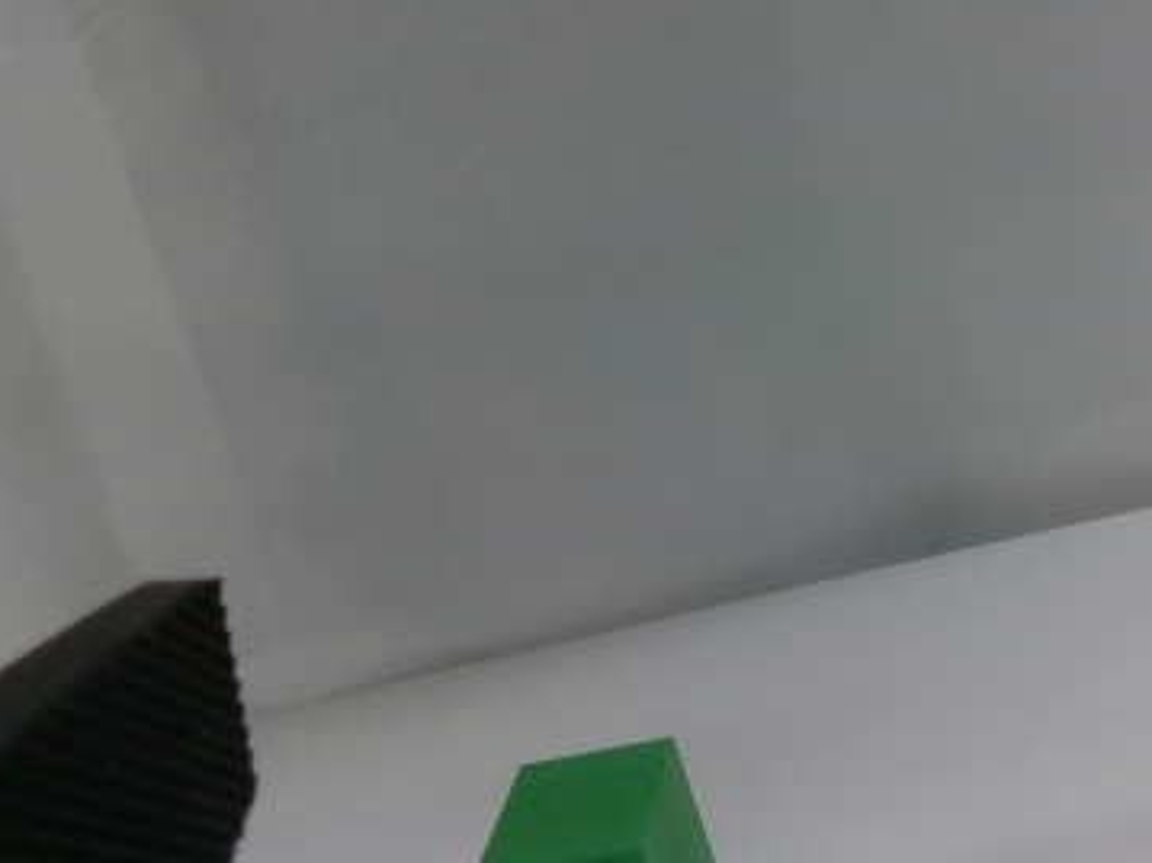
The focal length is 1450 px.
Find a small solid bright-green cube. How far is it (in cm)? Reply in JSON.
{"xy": [595, 810], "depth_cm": 41.3}
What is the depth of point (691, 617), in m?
0.61
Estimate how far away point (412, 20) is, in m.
0.56
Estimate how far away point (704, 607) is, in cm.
63.1
